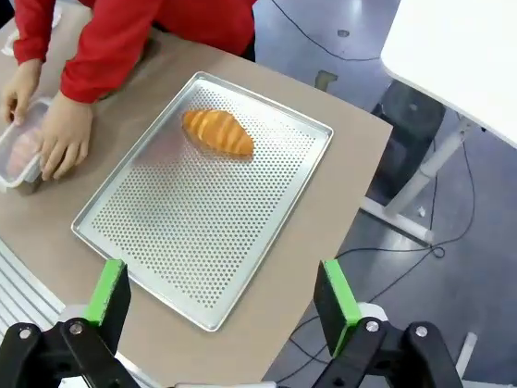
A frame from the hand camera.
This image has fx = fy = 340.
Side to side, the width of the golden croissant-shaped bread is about 67 mm.
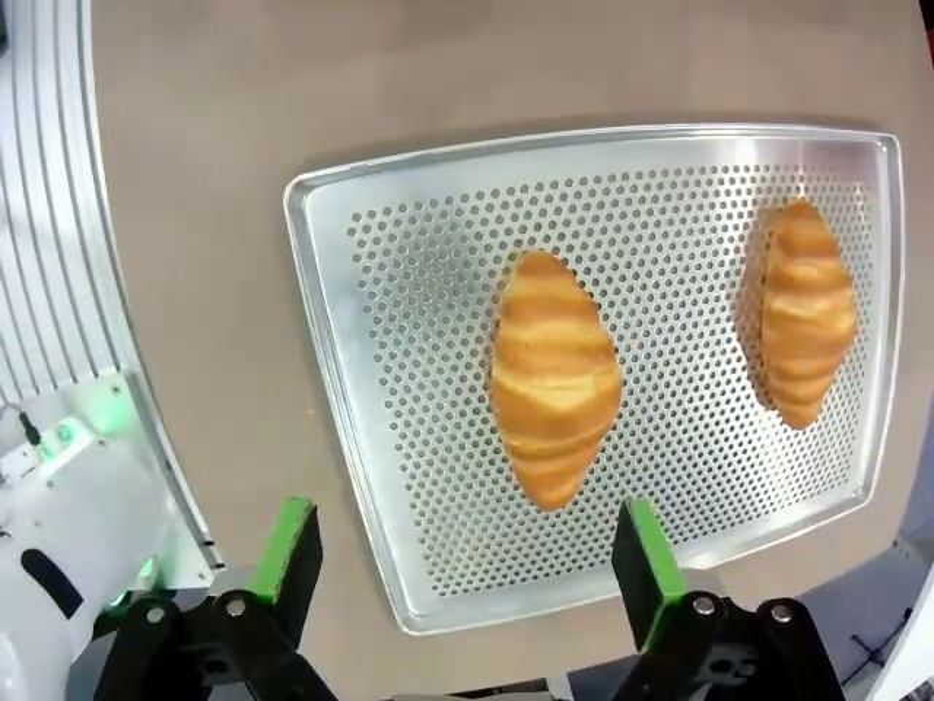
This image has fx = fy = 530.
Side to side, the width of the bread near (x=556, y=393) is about 67 mm.
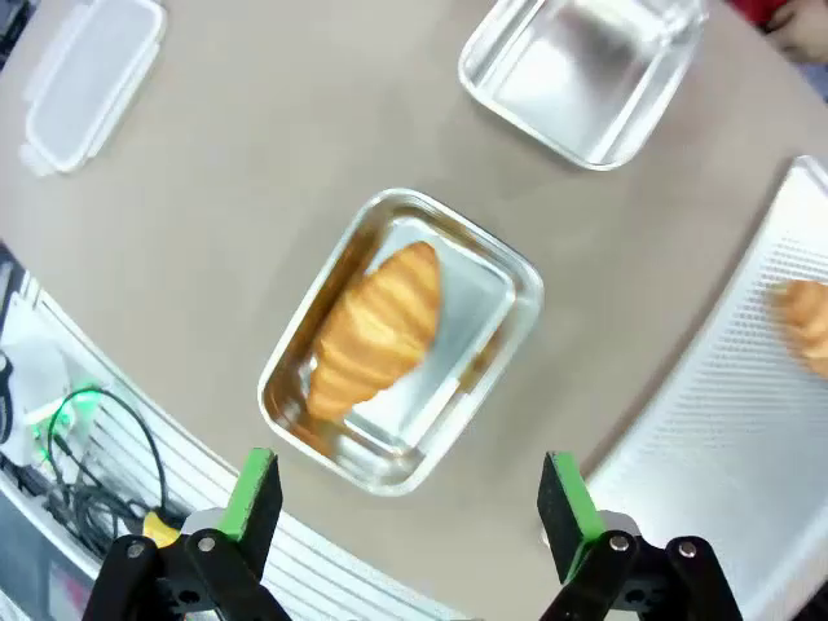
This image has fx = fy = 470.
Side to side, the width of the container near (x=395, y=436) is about 128 mm.
